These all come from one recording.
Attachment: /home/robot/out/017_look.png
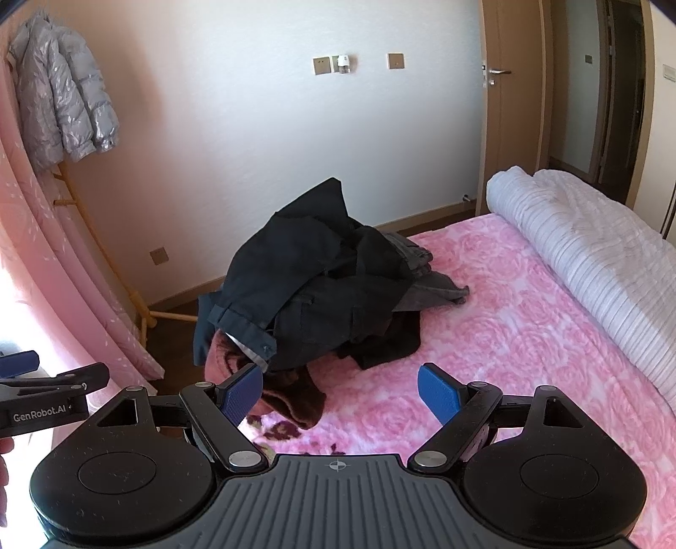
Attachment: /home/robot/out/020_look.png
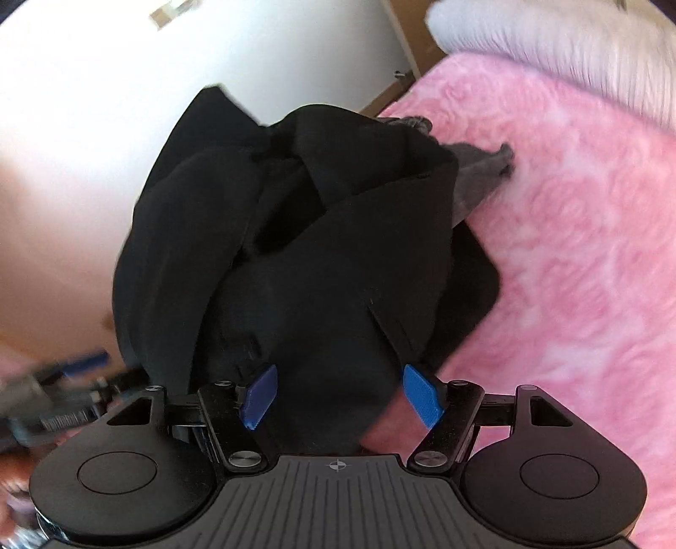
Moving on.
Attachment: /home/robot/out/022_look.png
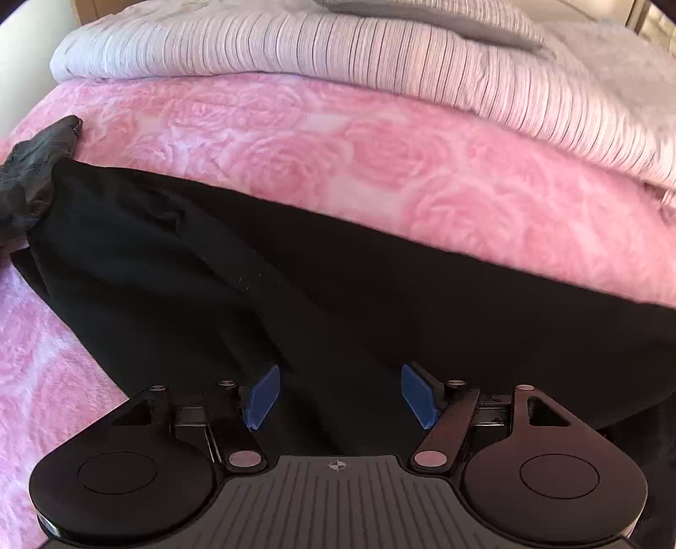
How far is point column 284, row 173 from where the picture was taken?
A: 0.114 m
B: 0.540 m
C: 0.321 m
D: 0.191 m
C
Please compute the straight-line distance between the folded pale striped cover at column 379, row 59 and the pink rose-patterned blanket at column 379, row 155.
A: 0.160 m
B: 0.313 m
A
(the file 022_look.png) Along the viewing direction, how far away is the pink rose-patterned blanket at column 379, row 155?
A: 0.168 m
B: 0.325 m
B
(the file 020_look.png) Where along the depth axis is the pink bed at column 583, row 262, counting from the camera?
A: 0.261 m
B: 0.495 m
A
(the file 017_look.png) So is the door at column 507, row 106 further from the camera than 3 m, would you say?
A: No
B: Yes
A
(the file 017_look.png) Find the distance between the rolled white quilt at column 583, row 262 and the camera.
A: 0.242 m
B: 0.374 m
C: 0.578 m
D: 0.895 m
C
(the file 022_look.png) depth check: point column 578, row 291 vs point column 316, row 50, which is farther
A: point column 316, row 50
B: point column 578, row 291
A
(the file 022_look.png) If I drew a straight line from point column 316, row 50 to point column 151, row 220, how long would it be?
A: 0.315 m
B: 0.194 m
A
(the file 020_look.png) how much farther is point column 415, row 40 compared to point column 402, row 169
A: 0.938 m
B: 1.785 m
A
